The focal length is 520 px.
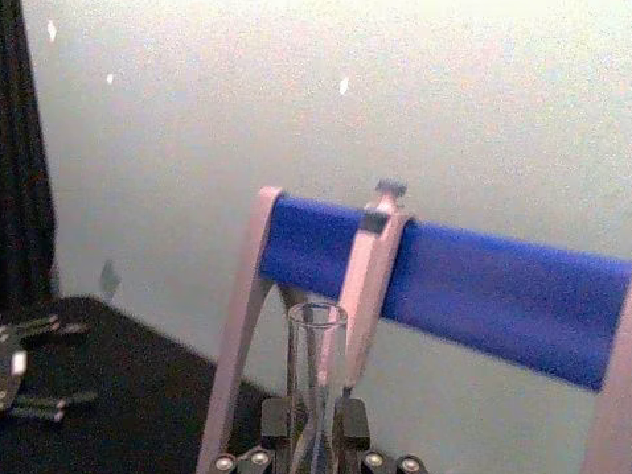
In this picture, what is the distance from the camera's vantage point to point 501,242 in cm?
30.9

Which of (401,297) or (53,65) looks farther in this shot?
(53,65)

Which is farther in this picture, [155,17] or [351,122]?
[155,17]

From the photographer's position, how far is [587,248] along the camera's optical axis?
37.8 cm

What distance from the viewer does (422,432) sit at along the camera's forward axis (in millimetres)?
494

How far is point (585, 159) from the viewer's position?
0.370 m

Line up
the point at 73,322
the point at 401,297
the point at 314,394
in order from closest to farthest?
the point at 314,394 → the point at 401,297 → the point at 73,322

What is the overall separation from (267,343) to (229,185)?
0.195 m

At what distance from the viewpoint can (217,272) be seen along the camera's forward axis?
66.1cm

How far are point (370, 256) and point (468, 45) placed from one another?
0.197m

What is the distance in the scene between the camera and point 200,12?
0.596 meters

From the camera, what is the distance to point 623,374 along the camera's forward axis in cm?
25.5

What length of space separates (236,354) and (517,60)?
31.1 centimetres

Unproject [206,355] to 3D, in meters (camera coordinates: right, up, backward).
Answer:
(-0.150, -0.164, -0.706)

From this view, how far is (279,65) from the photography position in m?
0.534

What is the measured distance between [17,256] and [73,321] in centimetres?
24.5

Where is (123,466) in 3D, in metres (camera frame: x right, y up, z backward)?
(-0.184, -0.221, -0.482)

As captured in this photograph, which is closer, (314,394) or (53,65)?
(314,394)

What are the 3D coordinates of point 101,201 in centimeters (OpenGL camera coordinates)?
(-34.8, 5.8, -82.6)

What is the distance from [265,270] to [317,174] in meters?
0.145

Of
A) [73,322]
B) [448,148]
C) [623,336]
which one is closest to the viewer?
[623,336]

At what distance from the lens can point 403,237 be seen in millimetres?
345

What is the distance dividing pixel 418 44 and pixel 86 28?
1.827ft
